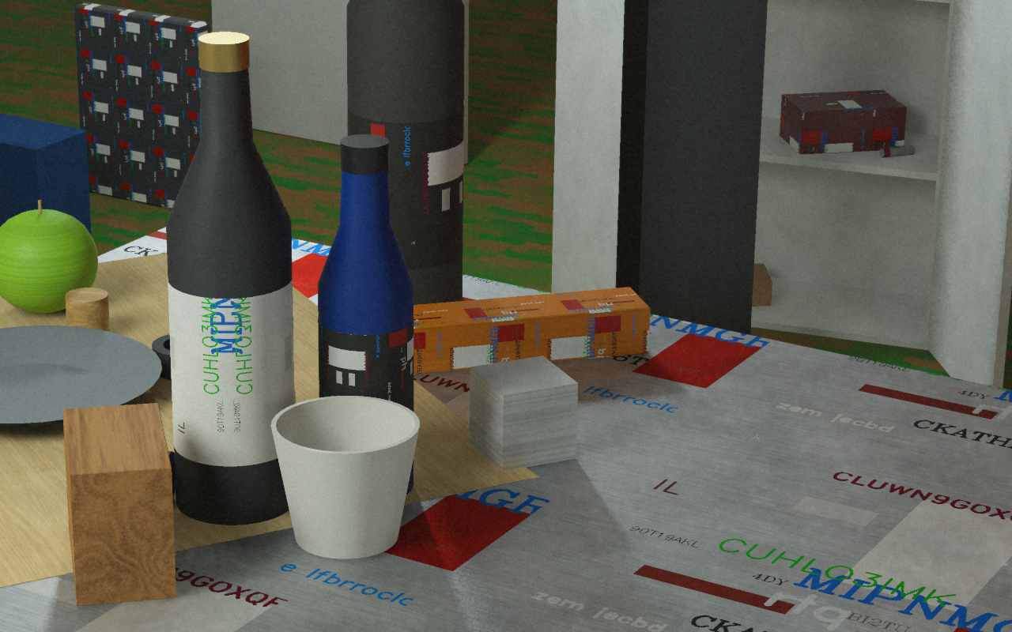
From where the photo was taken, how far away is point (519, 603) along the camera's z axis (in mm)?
1453

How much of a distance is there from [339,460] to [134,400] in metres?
0.313

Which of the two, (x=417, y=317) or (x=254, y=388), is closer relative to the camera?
(x=254, y=388)

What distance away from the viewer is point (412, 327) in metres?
1.562

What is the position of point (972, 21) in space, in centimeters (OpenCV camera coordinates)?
(62.0, -39.1, 330.2)

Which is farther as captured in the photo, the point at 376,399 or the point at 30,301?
the point at 30,301

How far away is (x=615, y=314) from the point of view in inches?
71.36

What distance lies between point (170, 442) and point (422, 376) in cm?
20.7

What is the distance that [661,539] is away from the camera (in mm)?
1537

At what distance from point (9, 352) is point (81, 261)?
0.355ft

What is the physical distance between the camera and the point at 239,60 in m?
1.470

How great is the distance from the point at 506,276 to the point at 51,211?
1967 mm

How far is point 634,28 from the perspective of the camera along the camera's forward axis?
9.385 feet

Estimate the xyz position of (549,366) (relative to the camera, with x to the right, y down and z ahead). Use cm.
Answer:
(2.9, 3.4, 165.8)

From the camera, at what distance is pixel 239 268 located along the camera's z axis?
4.883ft

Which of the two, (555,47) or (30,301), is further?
(555,47)

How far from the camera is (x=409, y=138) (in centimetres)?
184.3
